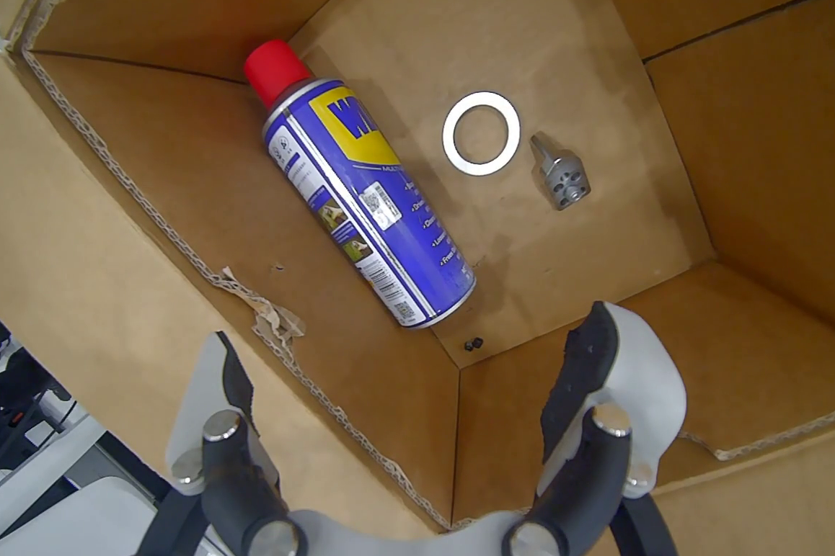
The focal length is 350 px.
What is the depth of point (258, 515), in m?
0.064
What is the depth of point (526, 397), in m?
0.253
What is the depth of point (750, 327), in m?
0.180
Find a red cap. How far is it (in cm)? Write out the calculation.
Location: (272, 68)
Opposite edges: (252, 86), (295, 54)
Size in pixels = √((295 - 252)² + (86 - 54)²) = 54 px
Physical size ≈ 3.2 cm
Depth = focal length × physical size / size in pixels = 350 × 3.2 / 54 = 20.7 cm
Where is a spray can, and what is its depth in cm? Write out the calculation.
Location: (323, 139)
Opposite edges: (257, 49), (451, 313)
Size in pixels = √((451 - 257)² + (313 - 49)²) = 328 px
Physical size ≈ 19.7 cm
Depth = focal length × physical size / size in pixels = 350 × 19.7 / 328 = 21.0 cm
